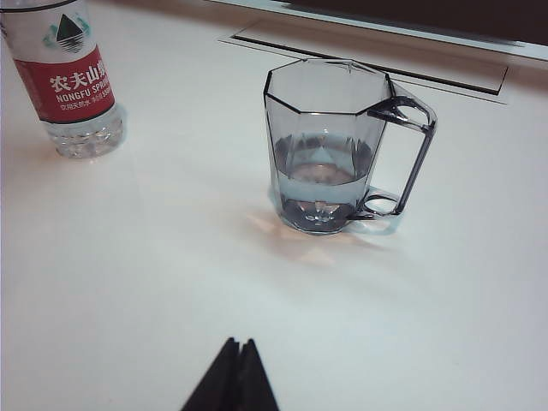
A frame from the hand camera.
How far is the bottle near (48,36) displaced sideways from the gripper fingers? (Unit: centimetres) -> 16.5cm to the left
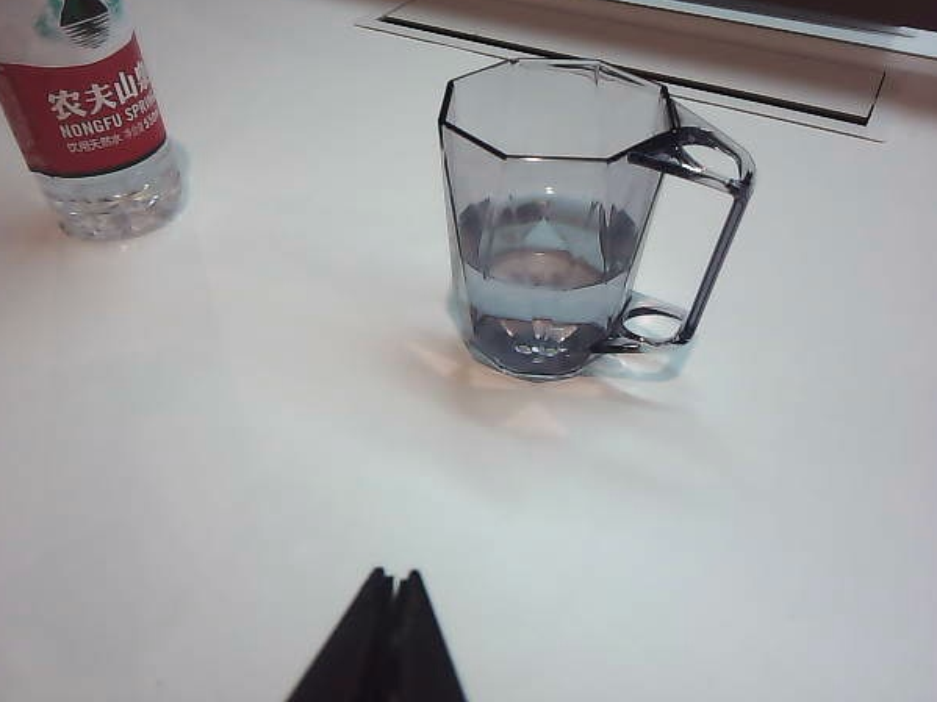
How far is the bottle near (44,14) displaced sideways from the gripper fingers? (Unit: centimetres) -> 16.5cm to the left
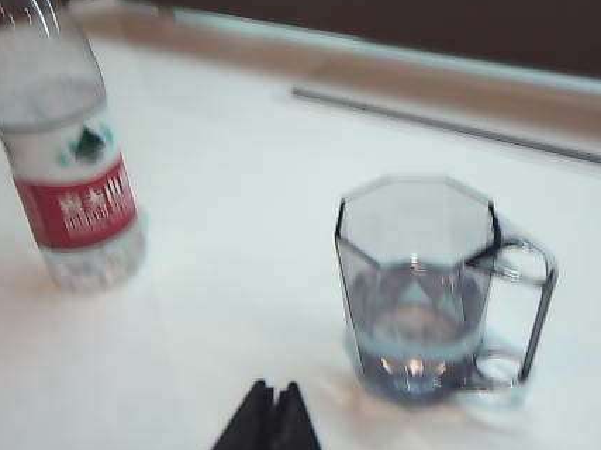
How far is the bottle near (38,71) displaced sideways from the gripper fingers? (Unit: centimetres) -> 16.1cm to the left
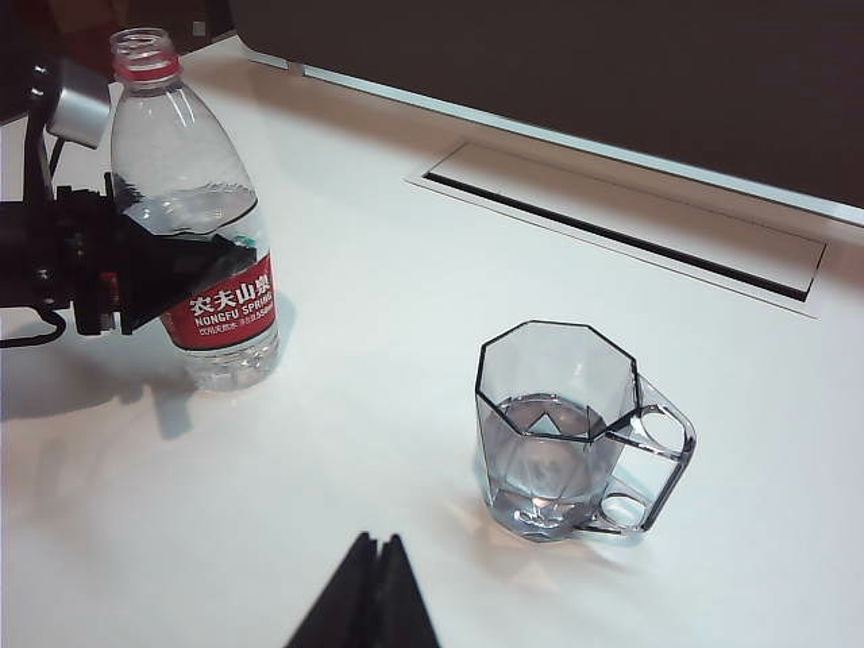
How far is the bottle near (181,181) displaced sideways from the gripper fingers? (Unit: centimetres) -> 13.4cm to the left
